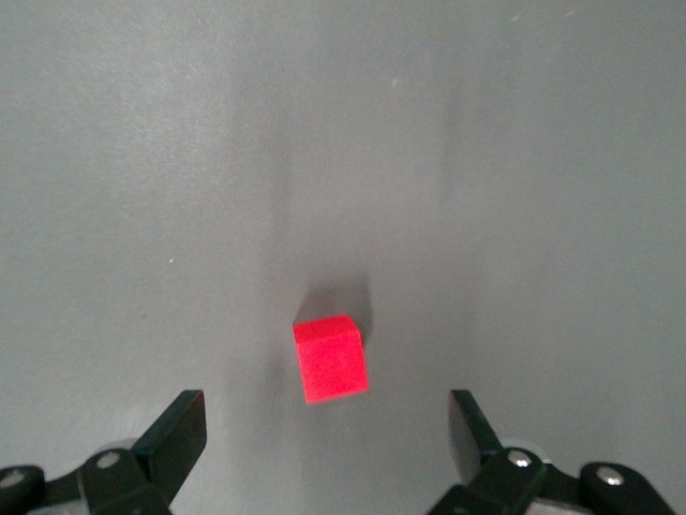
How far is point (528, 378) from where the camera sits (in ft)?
0.945

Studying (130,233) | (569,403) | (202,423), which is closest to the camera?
(202,423)

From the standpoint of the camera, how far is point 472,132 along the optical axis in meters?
0.258

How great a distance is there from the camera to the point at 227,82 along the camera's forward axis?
0.748 feet

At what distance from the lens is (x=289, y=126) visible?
0.238 metres

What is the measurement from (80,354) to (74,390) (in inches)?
0.84

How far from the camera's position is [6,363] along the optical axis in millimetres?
227

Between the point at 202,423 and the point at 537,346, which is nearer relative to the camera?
the point at 202,423

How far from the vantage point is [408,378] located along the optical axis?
27.1 centimetres

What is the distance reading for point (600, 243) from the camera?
284 millimetres

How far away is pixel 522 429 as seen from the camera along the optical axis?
0.292 m

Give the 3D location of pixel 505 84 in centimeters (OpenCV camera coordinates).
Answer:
(10.0, -10.9, 25.7)

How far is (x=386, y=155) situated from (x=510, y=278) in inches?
4.59

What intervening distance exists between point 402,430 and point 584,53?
272 millimetres

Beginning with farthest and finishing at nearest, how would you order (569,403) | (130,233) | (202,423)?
(569,403)
(130,233)
(202,423)

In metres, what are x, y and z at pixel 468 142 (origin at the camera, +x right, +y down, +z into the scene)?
(0.077, -0.073, 0.258)

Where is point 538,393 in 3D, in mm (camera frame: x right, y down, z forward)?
(136, 94, 291)

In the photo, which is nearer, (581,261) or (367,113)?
(367,113)

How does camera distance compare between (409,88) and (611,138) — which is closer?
(409,88)

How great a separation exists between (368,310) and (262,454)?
0.113m

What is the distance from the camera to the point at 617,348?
0.297 metres

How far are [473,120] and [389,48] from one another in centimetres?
6.7

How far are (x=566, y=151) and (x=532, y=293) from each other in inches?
3.78
